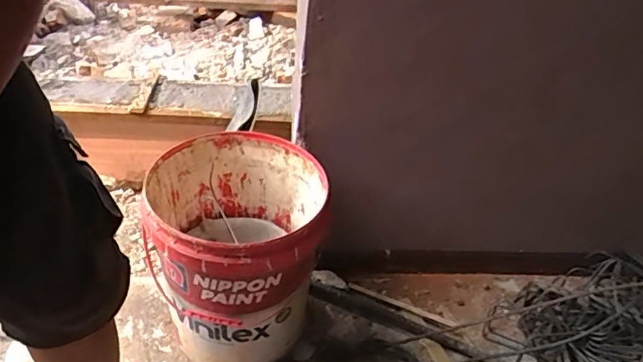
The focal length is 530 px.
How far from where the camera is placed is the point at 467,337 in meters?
1.15

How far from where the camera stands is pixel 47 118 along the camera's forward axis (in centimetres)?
50.4

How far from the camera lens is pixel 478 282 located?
1.29 metres

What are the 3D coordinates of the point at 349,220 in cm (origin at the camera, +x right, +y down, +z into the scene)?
(6.7, 10.4, 139.5)

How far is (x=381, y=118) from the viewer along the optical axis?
128.5cm

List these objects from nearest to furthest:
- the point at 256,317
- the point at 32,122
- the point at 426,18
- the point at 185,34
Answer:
the point at 32,122
the point at 256,317
the point at 426,18
the point at 185,34

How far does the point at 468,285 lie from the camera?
1285 mm

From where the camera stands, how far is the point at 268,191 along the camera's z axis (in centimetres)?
106.9

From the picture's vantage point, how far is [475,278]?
4.279ft

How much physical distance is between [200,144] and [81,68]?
1141 millimetres

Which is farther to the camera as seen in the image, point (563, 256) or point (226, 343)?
point (563, 256)

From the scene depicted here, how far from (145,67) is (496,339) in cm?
145.1

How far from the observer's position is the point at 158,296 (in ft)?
3.73

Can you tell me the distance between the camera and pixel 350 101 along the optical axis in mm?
1326

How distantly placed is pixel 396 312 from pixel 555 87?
1.795 feet

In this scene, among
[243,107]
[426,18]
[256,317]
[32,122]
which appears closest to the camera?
[32,122]

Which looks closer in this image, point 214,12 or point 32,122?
point 32,122

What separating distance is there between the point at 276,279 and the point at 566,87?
0.59 m

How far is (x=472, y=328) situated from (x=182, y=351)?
2.013ft

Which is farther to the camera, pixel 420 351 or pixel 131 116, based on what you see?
pixel 131 116

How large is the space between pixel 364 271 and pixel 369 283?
0.08 metres

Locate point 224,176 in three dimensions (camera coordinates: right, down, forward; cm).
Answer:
(-19.7, -0.8, 105.1)

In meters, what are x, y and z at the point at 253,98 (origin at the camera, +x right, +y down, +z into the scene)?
(-0.156, -0.183, 1.189)
